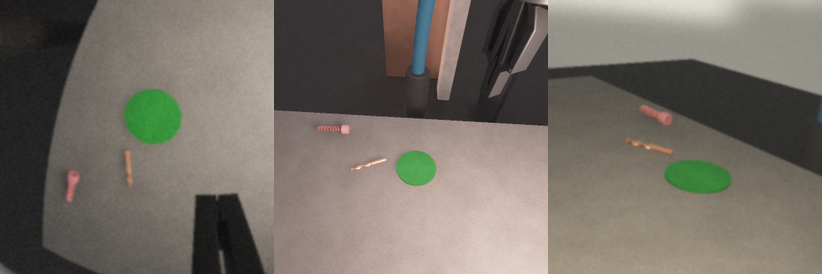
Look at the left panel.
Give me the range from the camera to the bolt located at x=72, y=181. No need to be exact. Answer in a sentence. I'd say 45 centimetres.
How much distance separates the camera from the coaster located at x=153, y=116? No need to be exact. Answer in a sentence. I'd estimate 36 centimetres.
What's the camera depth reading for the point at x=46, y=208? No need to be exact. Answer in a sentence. Its depth is about 55 centimetres.
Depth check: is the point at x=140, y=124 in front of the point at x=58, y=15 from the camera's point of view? yes
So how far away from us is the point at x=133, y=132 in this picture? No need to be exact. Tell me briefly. 39 centimetres, roughly.
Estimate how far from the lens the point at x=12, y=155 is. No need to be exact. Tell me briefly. About 185 centimetres.
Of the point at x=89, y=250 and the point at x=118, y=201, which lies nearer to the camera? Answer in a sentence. That's the point at x=118, y=201.
